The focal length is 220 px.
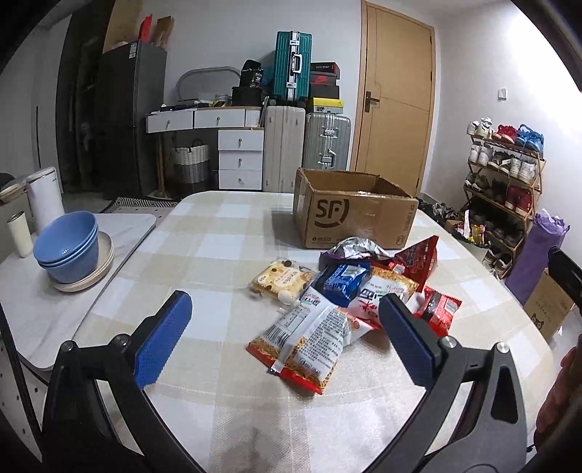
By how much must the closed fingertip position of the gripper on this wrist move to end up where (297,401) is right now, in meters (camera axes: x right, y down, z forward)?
(0.007, 0.133, 0.042)

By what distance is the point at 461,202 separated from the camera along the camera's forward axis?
6.876 ft

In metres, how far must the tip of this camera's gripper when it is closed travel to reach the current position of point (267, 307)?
0.174

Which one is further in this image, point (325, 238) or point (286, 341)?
point (325, 238)

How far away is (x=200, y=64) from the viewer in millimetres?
1792

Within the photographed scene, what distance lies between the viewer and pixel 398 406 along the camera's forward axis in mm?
157

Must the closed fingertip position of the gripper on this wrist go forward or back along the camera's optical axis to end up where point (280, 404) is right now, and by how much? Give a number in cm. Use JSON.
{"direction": "forward", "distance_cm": 3.8}

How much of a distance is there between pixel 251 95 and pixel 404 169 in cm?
194.2

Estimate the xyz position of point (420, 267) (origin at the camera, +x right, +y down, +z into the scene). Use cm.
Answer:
(21.7, 6.1, 32.4)

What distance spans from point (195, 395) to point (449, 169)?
3110 mm

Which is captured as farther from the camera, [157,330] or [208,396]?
[208,396]

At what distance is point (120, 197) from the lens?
183.4 cm

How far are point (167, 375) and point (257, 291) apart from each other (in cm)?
17.6

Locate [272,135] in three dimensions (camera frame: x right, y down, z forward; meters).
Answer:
(-0.152, -0.814, 1.770)

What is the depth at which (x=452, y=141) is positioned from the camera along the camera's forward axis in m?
2.093

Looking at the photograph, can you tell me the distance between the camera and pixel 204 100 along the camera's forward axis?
199.1cm

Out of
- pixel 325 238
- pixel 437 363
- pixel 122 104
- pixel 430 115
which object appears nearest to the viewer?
pixel 437 363

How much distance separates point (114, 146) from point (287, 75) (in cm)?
194.9

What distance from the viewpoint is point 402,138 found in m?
2.241

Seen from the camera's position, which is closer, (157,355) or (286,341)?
(157,355)

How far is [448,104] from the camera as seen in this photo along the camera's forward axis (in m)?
2.002

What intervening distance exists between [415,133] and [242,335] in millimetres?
2833

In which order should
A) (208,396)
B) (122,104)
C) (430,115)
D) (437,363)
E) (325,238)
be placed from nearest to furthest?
(437,363) < (208,396) < (325,238) < (122,104) < (430,115)

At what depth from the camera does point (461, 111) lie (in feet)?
5.981

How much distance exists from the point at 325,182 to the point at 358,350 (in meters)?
0.405

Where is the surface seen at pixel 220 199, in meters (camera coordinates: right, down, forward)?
(-0.200, -0.090, 0.615)

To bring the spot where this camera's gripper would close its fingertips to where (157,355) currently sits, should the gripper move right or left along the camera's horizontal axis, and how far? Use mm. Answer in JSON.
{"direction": "left", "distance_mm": 51}
